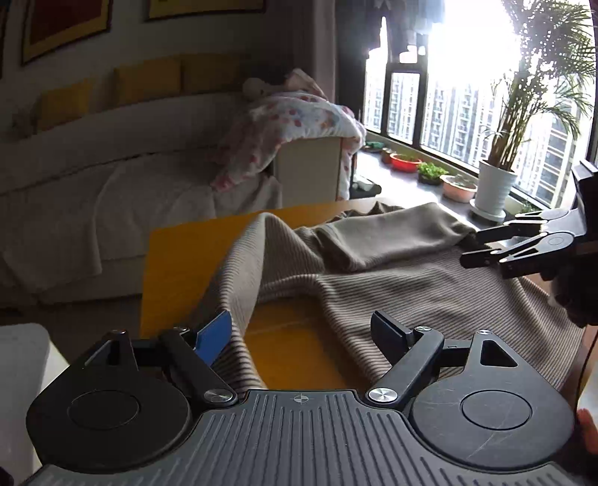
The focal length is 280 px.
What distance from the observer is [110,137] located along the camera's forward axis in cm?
112.6

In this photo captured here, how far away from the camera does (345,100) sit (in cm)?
127.8

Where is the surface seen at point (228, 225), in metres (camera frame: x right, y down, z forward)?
(-0.118, -0.036, 0.457)

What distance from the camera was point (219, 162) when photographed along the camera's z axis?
0.969 meters

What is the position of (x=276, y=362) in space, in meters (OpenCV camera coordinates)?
(-0.021, 0.106, 0.241)

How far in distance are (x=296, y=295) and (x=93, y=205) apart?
824 millimetres

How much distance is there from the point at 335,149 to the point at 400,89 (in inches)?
109.83

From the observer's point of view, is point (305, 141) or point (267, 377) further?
point (305, 141)

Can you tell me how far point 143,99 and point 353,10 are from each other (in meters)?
1.186

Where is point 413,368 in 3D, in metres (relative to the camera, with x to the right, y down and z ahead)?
(0.033, 0.035, 0.071)

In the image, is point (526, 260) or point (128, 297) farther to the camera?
point (128, 297)

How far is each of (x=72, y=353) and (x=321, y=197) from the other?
109.6 centimetres

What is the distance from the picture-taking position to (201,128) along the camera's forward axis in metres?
1.272

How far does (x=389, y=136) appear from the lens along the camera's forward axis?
11.015 feet

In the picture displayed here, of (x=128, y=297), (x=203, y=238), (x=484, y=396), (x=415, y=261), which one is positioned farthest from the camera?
(x=128, y=297)

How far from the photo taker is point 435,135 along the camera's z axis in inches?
103.17

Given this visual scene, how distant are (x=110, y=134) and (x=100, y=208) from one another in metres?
0.683

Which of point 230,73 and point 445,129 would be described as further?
point 445,129

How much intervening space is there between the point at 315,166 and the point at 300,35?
0.722 meters

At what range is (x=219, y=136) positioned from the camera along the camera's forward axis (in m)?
1.303

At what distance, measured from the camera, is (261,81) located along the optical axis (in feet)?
3.854

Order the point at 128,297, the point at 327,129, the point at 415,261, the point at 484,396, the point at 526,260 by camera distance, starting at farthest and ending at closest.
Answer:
the point at 128,297 → the point at 327,129 → the point at 415,261 → the point at 526,260 → the point at 484,396

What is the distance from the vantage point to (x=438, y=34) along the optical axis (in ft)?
5.329
